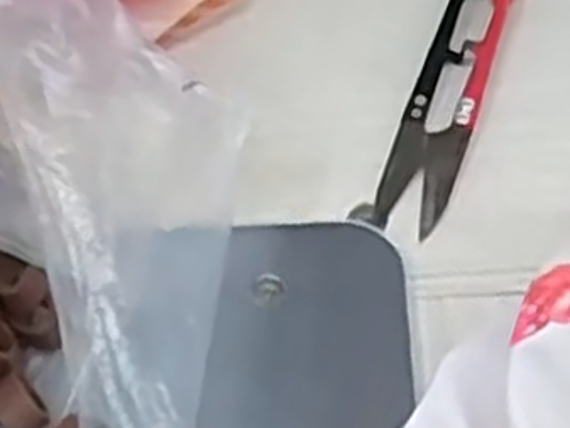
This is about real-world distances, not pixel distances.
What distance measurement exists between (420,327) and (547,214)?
5.3 cm

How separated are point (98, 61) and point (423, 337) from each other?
0.390 ft

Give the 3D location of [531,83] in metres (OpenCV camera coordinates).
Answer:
(0.079, -0.042, 0.374)

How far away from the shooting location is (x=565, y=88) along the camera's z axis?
371 millimetres

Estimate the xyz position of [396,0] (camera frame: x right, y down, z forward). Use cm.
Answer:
(3.8, -7.3, 40.1)

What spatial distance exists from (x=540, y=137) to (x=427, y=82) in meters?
0.040

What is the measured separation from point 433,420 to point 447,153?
134 mm

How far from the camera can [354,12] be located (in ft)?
1.314

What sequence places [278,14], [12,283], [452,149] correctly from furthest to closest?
[278,14] > [452,149] > [12,283]

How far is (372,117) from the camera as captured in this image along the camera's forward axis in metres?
0.369

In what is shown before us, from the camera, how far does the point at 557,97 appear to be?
1.211 feet

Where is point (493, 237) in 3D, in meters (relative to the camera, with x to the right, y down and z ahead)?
(0.060, 0.007, 0.342)

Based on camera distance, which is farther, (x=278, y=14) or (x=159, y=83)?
(x=278, y=14)

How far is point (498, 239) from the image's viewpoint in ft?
1.119

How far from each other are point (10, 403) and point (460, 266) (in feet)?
0.428

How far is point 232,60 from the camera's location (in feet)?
1.259

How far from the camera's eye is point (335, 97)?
0.377 metres

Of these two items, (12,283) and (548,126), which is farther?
(548,126)

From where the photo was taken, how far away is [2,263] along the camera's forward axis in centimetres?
31.7

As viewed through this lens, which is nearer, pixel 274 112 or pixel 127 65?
pixel 127 65

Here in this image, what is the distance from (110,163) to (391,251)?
8.4cm

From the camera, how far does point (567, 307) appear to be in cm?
23.0

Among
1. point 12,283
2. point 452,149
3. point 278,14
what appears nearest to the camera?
point 12,283
